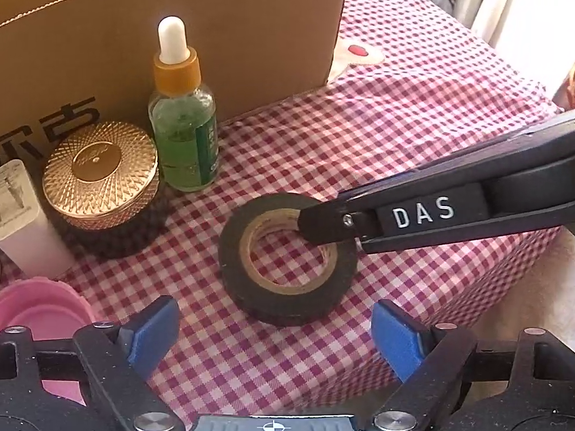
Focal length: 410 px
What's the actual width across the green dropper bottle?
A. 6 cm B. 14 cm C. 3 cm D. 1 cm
C

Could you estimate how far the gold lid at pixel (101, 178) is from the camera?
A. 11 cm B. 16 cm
B

